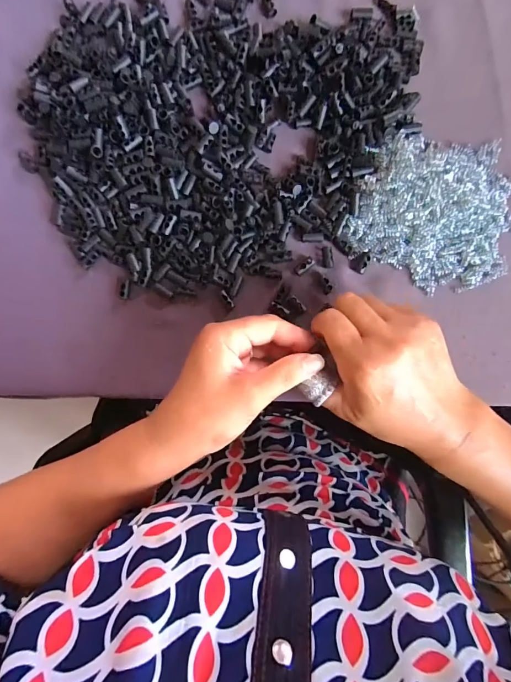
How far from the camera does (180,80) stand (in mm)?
313

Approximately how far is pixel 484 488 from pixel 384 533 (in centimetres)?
9.3

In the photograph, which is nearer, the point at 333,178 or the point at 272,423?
the point at 333,178

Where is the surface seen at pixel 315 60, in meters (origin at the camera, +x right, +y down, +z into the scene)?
(0.051, -0.236, 0.300)

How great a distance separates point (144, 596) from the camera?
0.627 ft

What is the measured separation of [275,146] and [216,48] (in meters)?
0.100

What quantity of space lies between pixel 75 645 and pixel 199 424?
11.8cm

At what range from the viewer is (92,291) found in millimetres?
328

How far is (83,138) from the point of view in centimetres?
30.8

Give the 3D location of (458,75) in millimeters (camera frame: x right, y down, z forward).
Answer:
(176, -230, 311)

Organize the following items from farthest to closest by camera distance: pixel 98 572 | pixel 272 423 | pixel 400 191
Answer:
pixel 272 423
pixel 400 191
pixel 98 572

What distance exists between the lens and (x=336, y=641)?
19.6 cm

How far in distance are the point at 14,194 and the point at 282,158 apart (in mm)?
242

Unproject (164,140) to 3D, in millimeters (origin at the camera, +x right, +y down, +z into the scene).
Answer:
(-78, -171, 305)

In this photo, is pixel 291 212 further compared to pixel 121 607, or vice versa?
pixel 291 212

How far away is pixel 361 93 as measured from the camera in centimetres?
30.4

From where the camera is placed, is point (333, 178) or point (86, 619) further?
point (333, 178)

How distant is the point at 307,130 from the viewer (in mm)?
318

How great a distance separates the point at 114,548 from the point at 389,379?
0.195 m

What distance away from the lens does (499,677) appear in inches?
7.71

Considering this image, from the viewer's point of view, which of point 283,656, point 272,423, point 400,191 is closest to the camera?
point 283,656

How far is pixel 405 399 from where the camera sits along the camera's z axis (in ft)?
0.776

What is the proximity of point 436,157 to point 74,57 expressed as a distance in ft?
1.058
